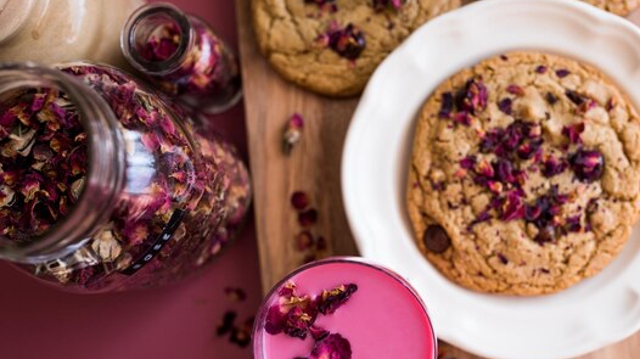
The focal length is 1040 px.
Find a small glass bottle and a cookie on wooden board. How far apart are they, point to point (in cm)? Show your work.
Small glass bottle: at (183, 57), depth ≈ 47.2 cm
Cookie on wooden board: at (526, 174), depth ≈ 46.6 cm
Difference across the image ≈ 16.4 cm
Depth difference = 47.2 − 46.6 = 0.6 cm
Distance = √(difference across the image² + depth difference²) = √(16.4² + 0.6²) = 16.4 cm
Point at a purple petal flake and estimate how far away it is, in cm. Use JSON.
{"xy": [291, 313], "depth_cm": 42.0}
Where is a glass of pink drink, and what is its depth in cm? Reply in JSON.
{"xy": [343, 349], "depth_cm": 41.9}
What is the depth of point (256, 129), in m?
0.510
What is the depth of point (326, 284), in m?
0.425
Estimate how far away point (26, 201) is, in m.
0.415
